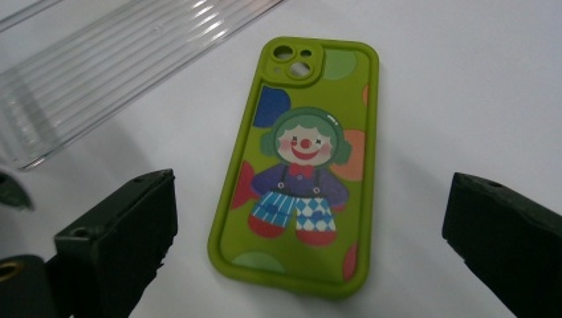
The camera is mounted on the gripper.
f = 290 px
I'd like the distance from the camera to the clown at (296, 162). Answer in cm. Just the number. 15.2
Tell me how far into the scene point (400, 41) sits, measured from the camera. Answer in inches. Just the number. 7.7
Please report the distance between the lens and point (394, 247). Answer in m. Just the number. 0.140
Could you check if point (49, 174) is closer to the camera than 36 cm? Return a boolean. True
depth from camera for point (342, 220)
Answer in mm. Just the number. 137
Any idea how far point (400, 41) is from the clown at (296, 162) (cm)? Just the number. 11.8
